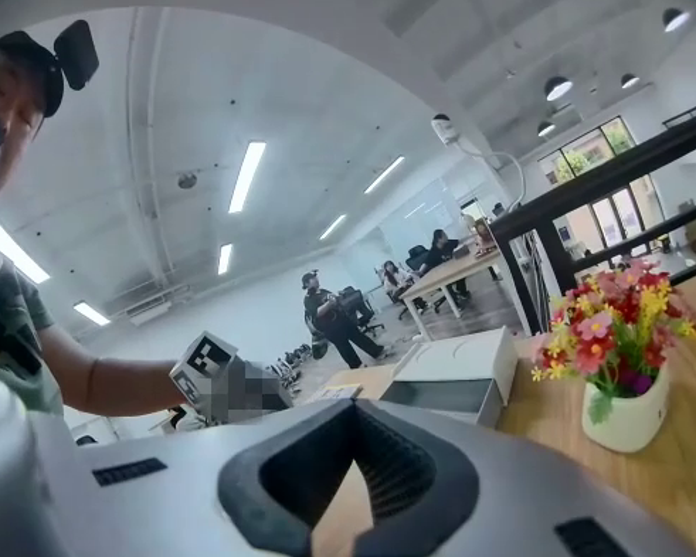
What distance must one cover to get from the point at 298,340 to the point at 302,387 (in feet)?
7.93

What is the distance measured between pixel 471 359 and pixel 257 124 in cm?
354.6

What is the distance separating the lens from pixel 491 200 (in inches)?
235.31

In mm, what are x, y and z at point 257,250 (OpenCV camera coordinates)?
(-2546, -819, 5805)

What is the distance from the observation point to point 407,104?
3.52m

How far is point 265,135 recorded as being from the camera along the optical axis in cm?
284.0

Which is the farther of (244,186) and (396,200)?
(396,200)

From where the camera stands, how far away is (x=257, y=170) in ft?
11.35

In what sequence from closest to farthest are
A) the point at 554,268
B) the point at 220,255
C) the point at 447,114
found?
the point at 554,268
the point at 447,114
the point at 220,255

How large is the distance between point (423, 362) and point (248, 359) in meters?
5.55

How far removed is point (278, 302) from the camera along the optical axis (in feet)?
19.29

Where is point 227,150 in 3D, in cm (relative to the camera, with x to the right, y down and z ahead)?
(-174.6, -187.3, 269.0)

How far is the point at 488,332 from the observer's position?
400mm

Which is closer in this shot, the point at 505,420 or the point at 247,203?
the point at 505,420

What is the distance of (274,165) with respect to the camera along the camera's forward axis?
3.57 m

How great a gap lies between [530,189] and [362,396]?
24.086 ft

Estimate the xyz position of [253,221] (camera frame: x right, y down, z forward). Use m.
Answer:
(-2.252, -1.367, 4.849)

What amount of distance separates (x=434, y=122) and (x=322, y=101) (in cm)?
302.9

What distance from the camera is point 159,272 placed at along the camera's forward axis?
3.63m

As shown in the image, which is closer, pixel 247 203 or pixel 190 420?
pixel 190 420

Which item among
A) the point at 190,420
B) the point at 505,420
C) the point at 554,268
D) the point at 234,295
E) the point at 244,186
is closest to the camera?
the point at 505,420

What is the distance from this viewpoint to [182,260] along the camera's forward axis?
436.6 cm

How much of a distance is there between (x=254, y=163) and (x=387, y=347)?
305.9cm
